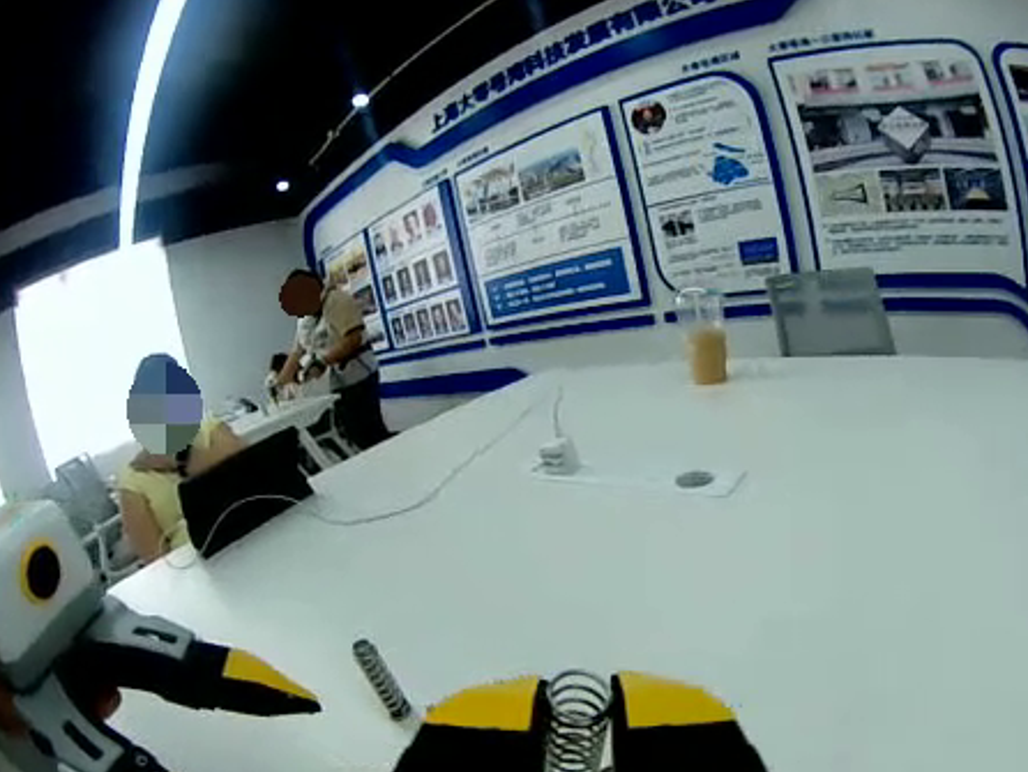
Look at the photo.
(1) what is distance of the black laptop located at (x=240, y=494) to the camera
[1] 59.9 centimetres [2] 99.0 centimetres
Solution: [1]
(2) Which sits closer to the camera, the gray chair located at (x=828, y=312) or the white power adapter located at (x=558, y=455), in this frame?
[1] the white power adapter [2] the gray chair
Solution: [1]
